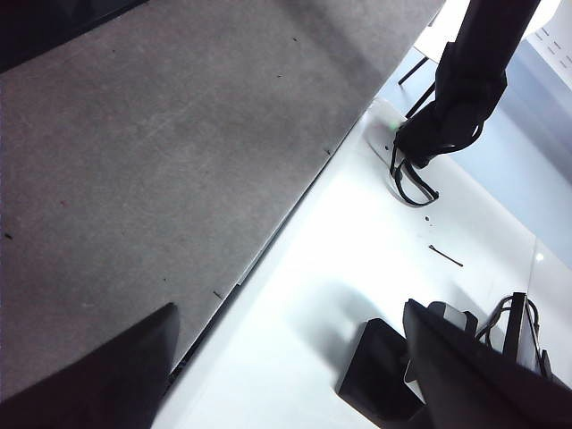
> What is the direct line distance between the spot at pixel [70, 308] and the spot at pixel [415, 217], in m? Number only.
0.381
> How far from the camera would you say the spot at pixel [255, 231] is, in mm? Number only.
387
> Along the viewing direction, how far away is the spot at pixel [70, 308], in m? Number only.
0.289
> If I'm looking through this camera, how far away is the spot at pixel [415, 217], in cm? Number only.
50.3
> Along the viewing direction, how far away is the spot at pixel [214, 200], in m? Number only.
0.378
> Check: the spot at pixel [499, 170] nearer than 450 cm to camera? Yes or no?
yes
